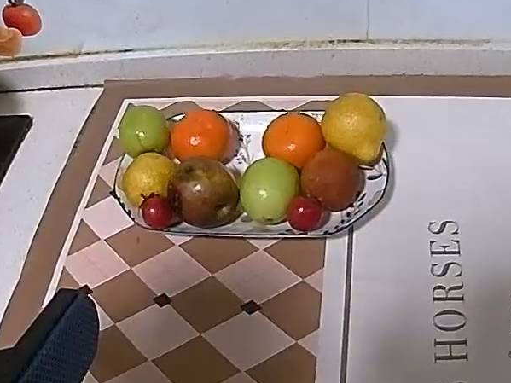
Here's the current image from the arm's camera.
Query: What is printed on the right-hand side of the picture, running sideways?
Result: It is the word "HORSES" in grey capital letters.
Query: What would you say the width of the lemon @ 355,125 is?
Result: 6.2 cm.
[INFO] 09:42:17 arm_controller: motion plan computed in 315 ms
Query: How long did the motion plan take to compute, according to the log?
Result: The motion plan took 315 ms to compute.
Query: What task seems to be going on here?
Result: It looks like a gripper is being used around a plate of fruit, perhaps to pick up or arrange the pieces.
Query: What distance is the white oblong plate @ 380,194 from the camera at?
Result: 48.1 cm.
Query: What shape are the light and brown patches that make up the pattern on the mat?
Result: They are diamond-shaped.
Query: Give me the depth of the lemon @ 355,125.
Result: 48.2 cm.
